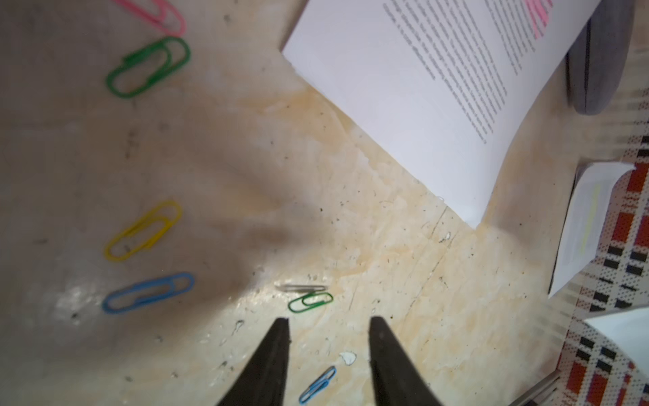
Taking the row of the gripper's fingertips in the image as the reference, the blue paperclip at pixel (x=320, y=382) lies below it.
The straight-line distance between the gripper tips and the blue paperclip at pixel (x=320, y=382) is 77 mm.
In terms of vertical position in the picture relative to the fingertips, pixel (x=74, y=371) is further down.
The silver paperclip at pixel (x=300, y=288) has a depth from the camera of 125 mm.
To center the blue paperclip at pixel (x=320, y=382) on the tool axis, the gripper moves 5 mm left and 74 mm down.
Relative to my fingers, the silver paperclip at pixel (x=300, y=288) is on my left.
